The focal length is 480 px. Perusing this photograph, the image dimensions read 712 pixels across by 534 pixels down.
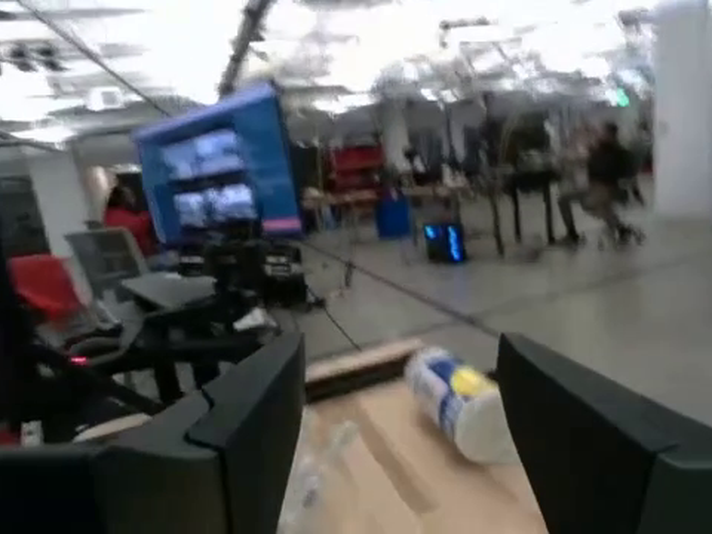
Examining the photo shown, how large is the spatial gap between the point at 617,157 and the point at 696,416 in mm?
3583

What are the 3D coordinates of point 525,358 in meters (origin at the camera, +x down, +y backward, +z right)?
(0.017, -0.091, 0.032)

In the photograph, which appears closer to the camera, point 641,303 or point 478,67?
point 641,303

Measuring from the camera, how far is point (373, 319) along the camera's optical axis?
4.062 meters

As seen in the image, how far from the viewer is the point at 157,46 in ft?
15.854

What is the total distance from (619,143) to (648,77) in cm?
121.5

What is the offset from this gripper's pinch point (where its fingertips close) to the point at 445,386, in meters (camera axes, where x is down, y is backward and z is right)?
(0.164, -0.633, 0.127)

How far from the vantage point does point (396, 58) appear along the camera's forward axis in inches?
236.28

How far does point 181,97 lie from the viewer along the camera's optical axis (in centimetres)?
525.3

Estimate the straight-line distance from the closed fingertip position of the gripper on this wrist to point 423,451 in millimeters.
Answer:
703

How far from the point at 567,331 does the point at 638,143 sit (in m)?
3.612

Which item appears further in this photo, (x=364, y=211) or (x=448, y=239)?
(x=364, y=211)

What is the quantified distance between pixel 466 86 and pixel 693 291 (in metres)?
3.536

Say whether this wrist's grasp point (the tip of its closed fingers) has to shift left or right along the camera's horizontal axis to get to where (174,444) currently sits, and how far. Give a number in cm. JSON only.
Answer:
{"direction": "left", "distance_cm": 3.4}

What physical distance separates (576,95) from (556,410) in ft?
21.495

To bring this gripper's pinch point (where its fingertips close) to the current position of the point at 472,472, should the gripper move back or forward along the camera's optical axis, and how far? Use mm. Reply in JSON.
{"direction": "forward", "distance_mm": 576}

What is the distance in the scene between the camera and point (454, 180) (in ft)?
20.166

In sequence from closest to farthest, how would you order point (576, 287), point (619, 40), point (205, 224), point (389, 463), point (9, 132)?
point (389, 463)
point (205, 224)
point (576, 287)
point (9, 132)
point (619, 40)

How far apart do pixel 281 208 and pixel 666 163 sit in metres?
5.702

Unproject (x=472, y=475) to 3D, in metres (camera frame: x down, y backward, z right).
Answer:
(0.295, -0.681, 0.165)

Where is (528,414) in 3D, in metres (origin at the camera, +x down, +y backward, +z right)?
(0.028, -0.090, 0.032)

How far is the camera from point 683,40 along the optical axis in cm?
511.2

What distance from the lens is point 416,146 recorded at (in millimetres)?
6279

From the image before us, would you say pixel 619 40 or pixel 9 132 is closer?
pixel 9 132

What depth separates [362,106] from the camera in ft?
20.501

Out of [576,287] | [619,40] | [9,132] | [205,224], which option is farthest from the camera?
[619,40]

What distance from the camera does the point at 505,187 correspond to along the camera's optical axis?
571.1cm
